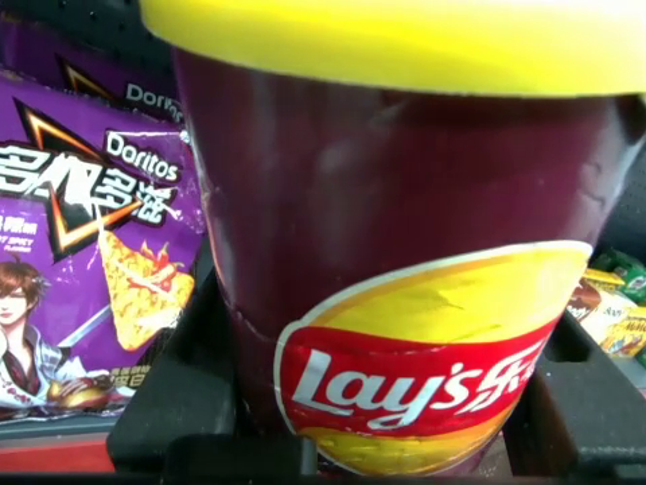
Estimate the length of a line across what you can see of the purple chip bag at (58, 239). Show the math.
Physical size ≈ 20.7 cm
Endpoints: (42, 418), (72, 96)
Apparent size = √((72 − 42)² + (418 − 96)²) = 323 px
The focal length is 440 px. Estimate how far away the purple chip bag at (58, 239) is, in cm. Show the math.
Distance = focal length × physical size ÷ apparent size = 440 × 20.7 ÷ 323 = 28.2 cm
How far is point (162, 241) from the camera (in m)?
0.313
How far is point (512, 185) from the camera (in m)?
0.048
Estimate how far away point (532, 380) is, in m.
0.084
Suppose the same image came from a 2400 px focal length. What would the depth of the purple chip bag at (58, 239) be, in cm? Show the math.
Distance = focal length × physical size ÷ apparent size = 2400 × 20.7 ÷ 323 = 153.8 cm
